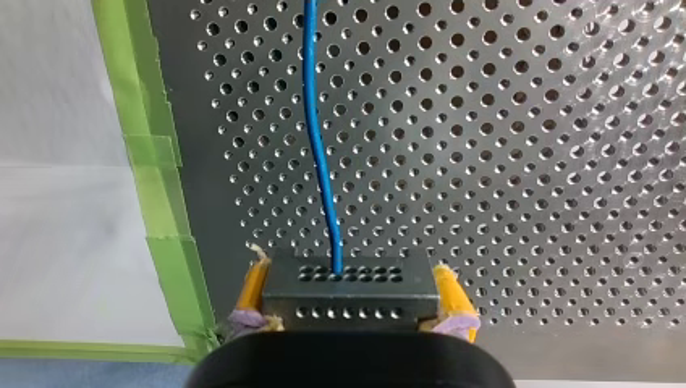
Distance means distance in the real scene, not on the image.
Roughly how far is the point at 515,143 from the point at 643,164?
0.087 metres

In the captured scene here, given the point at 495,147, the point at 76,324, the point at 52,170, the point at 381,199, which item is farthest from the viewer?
the point at 76,324

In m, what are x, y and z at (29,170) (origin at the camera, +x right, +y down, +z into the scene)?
(-0.267, -0.031, 0.414)

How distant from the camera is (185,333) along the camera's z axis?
18.65 inches

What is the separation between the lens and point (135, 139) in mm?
380

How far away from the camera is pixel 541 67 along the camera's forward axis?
31.4 cm

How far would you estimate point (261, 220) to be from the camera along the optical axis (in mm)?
399

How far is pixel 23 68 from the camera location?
0.370 meters

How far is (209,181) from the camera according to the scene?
388mm

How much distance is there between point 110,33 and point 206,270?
0.668ft

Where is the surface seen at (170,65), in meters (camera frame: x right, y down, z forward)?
(-0.124, -0.101, 0.347)

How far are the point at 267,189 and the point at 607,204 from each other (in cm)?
25.2

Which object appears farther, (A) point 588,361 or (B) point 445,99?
(A) point 588,361

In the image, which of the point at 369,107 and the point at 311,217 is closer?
the point at 369,107

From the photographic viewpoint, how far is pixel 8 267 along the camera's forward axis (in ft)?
1.551

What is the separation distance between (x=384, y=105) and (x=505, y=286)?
0.590 feet

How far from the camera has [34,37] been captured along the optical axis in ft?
1.170

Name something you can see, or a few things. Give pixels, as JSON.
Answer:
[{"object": "cable", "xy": [316, 139]}, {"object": "dark perforated connector", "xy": [351, 295]}]
